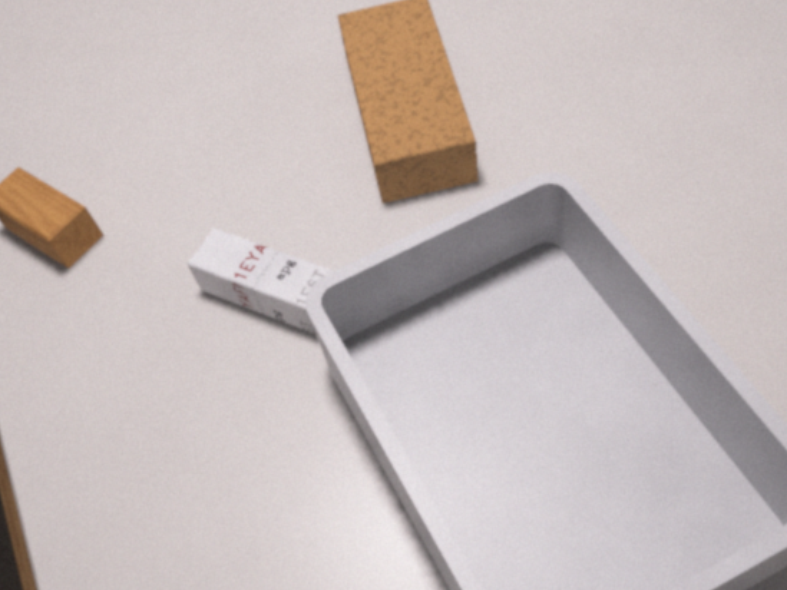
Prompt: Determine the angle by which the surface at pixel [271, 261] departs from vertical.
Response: 90 degrees.

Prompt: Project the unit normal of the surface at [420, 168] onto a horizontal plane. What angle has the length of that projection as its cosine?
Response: 0 degrees.

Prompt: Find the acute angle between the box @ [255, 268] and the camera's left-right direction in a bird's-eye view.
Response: 27 degrees.

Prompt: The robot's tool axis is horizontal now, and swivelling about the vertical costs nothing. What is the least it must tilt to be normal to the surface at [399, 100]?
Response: 90 degrees.

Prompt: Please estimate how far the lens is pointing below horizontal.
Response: 54 degrees.

